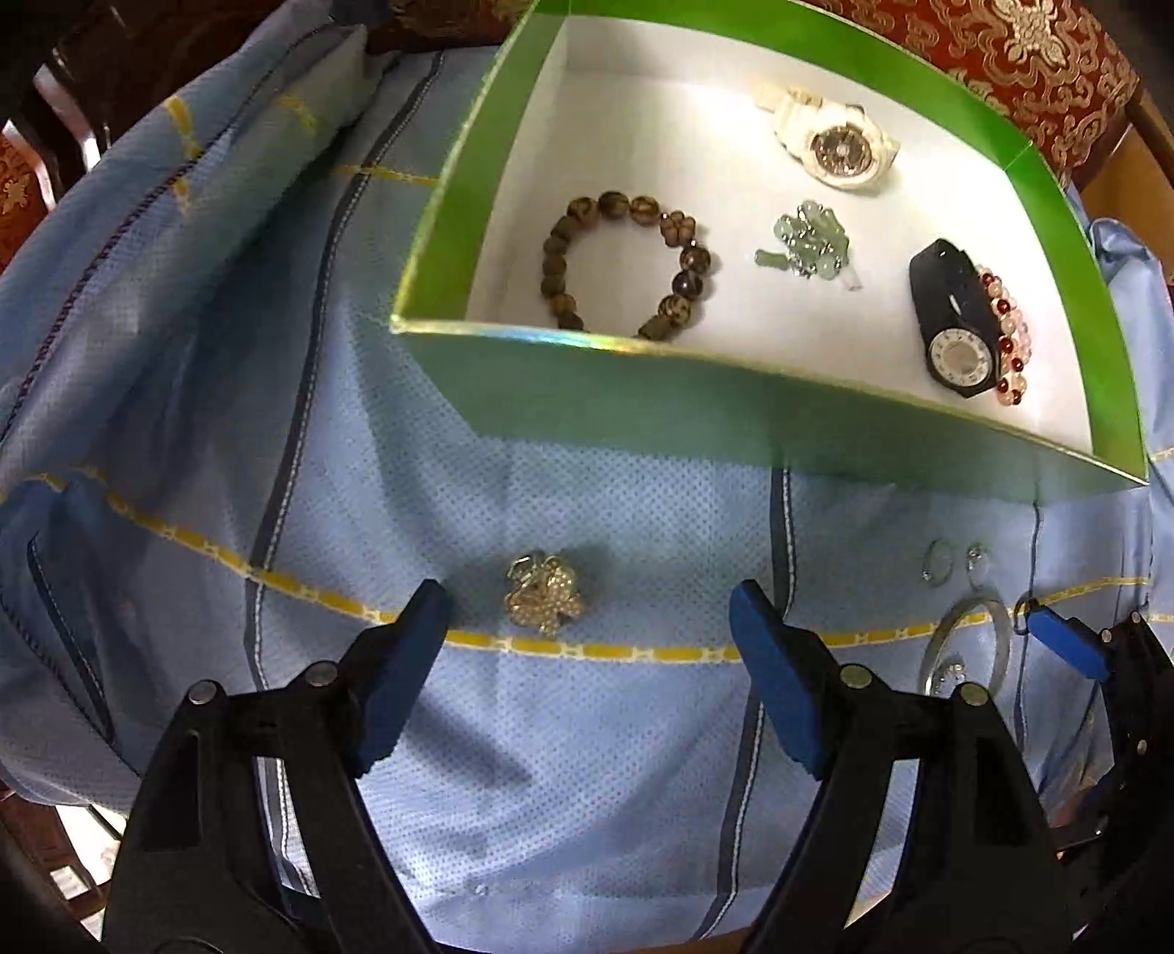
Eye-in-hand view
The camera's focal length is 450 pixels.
Q1. If this image loads line by line from the top down, which of the white watch @ <837, 144> or the glittering gold-and-crystal brooch appears on screen first?
A. the glittering gold-and-crystal brooch
B. the white watch
A1. B. the white watch

Q2. If the robot must leave behind whichever item appears nearer the top of the photo, which of the black watch @ <954, 331> or the glittering gold-and-crystal brooch does it take?
A. the black watch
B. the glittering gold-and-crystal brooch
A2. B. the glittering gold-and-crystal brooch

Q3. If this photo were mirrored by mistake, on which side of the glittering gold-and-crystal brooch would the white watch @ <837, 144> appear, left or right?
A. right
B. left
A3. B. left

Q4. Someone faces the lens and wants the glittering gold-and-crystal brooch. Starting from the black watch @ <954, 331>, which way should they reach, their right or left?
A. right
B. left
A4. A. right

Q5. Should a person facing the camera turn right to look at the black watch @ <954, 331>?
A. no
B. yes
A5. A. no

